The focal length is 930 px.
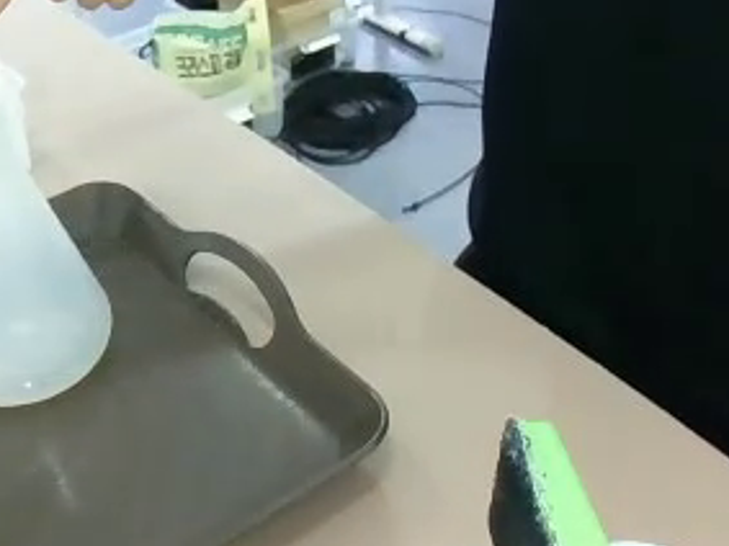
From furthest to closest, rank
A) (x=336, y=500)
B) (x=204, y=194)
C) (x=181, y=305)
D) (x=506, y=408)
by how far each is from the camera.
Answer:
(x=204, y=194)
(x=181, y=305)
(x=506, y=408)
(x=336, y=500)

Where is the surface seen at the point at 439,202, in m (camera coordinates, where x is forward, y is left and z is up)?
(2.050, -0.166, 0.154)

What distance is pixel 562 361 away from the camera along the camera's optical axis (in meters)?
0.501

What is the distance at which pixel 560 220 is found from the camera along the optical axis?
56.8 centimetres

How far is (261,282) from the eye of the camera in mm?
493

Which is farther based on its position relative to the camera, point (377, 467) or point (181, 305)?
point (181, 305)

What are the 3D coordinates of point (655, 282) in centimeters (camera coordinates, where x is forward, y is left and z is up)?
(52.5, -16.9, -0.6)

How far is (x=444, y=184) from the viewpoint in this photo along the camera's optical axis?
2.109 meters

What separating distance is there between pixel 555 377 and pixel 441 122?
6.158 ft

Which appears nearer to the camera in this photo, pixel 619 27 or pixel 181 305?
pixel 619 27

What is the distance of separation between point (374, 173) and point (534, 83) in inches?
63.58

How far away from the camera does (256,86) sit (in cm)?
212.2

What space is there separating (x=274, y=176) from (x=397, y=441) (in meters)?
0.250

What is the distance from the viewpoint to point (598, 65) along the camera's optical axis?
492mm

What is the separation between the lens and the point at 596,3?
1.561 feet

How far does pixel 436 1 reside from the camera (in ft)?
9.465

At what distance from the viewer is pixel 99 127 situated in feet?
2.284

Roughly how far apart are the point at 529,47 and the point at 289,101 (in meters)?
1.804

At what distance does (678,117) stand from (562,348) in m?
0.139

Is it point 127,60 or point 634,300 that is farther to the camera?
point 127,60

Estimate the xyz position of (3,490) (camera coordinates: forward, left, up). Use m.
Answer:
(0.424, 0.173, -0.108)

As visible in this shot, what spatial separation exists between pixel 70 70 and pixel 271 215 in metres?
0.293

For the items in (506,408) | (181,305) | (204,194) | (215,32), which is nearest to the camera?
(506,408)
